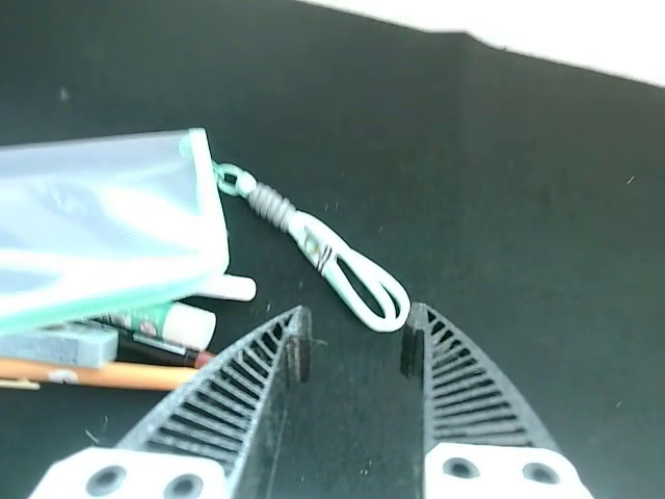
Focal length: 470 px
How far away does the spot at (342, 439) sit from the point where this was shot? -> 10 inches.
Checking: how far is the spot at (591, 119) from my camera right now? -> 18 inches.
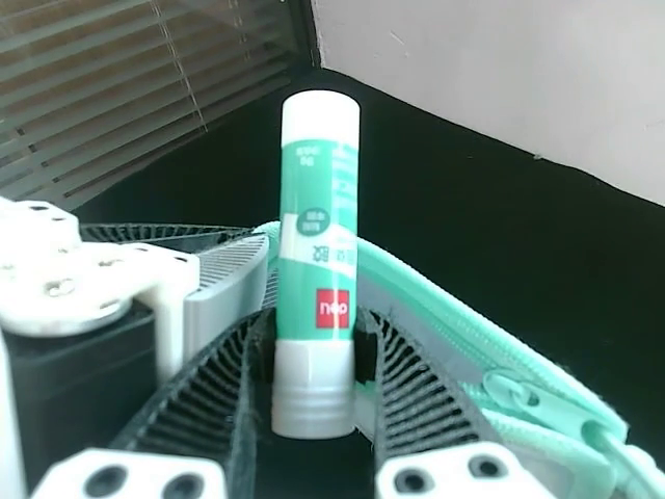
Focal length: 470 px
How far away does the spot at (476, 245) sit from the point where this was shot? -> 17 inches.
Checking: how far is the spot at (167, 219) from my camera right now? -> 21 inches.
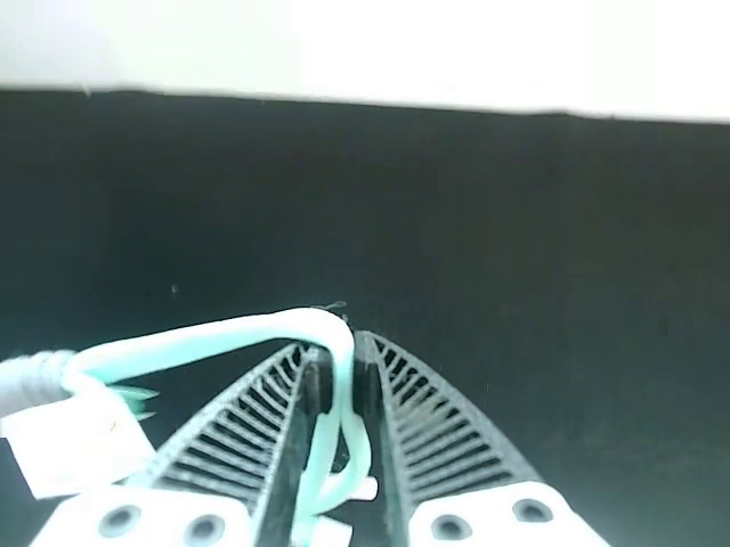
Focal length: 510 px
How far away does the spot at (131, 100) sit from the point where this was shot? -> 21 inches.
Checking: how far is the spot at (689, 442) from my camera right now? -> 14 inches.
